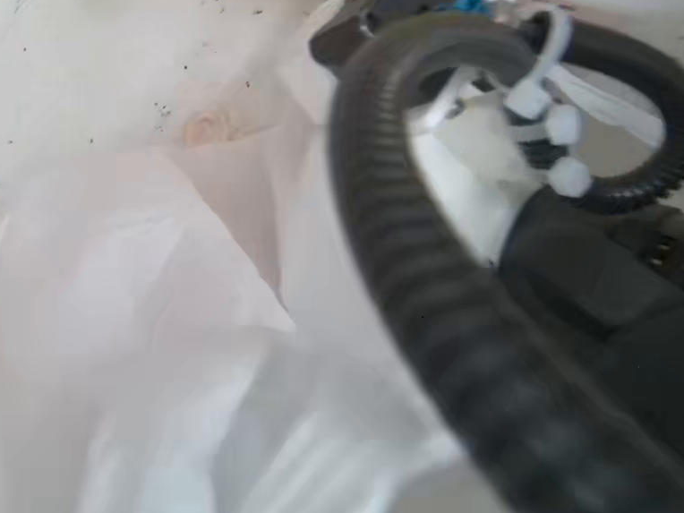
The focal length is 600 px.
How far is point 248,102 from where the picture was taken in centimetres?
37.7

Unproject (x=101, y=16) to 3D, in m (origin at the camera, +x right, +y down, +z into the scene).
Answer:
(-0.168, -0.161, 0.398)

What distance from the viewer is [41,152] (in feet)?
1.251

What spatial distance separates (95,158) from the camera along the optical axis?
37.8 centimetres

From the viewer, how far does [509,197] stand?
0.224 meters

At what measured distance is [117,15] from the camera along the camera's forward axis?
0.397 m

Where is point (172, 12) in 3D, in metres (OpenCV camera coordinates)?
(-0.112, -0.157, 0.394)

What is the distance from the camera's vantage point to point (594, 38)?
17.1cm

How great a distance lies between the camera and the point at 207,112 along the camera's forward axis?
0.378m

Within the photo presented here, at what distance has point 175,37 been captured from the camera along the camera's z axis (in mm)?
390

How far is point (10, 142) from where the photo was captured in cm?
38.4
